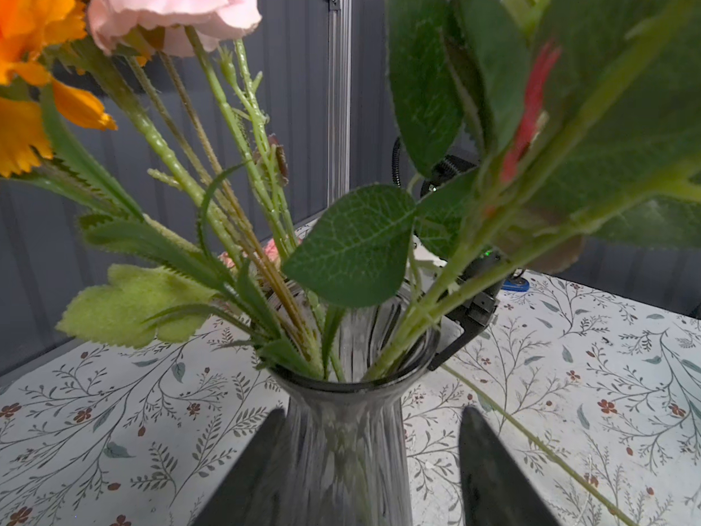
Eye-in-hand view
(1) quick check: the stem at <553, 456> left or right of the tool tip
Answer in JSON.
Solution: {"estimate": "right"}
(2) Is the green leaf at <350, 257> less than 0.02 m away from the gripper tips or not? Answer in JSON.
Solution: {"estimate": false}
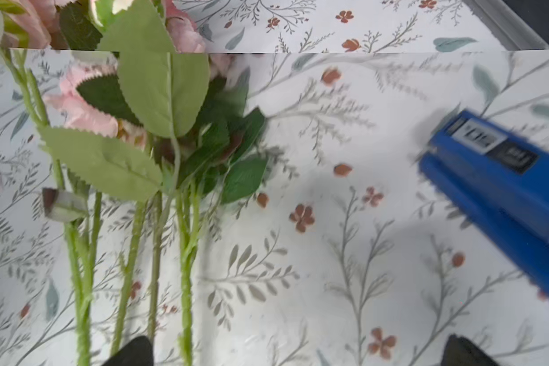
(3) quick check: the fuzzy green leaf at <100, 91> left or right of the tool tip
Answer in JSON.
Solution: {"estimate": "left"}
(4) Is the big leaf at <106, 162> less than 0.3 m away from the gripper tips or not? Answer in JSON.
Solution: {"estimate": true}
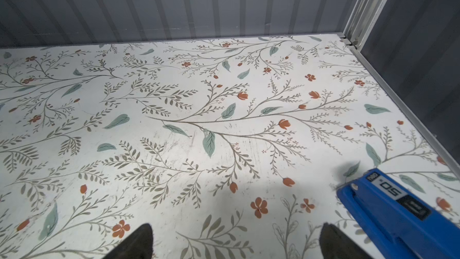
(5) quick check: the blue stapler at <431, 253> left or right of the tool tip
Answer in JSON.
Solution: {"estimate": "right"}
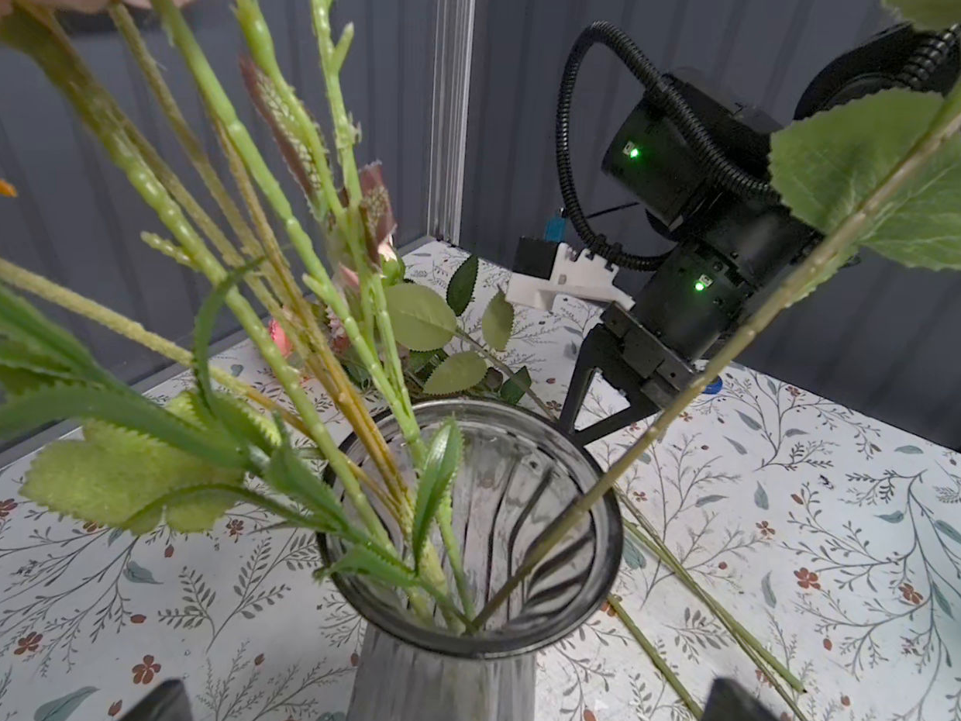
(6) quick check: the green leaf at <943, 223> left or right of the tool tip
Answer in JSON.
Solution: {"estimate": "right"}
